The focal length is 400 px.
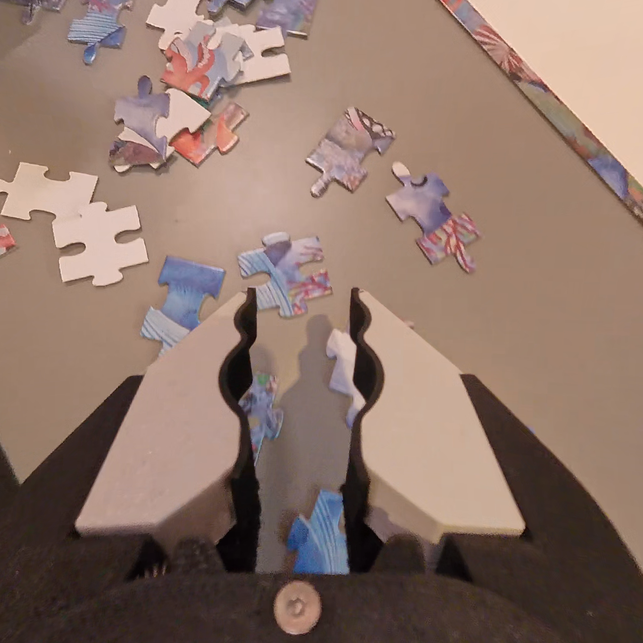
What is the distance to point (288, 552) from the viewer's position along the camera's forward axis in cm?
18.8

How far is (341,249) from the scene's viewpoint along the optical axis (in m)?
0.23

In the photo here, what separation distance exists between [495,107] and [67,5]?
0.28 m

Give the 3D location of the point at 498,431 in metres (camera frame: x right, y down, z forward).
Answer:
(0.035, 0.022, 0.080)

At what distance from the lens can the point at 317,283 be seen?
21.9cm

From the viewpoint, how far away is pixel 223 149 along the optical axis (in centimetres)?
23.6

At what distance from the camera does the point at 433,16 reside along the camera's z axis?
0.872 ft

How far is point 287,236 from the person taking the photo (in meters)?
0.23

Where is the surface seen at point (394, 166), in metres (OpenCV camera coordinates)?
(0.041, -0.090, 0.238)

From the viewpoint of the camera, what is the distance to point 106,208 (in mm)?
222

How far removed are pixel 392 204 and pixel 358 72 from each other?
0.09 meters

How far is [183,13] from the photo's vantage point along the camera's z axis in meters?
0.26

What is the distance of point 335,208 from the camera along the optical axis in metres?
0.23

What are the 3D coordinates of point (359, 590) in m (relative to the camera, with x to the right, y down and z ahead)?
(0.005, 0.034, 0.051)
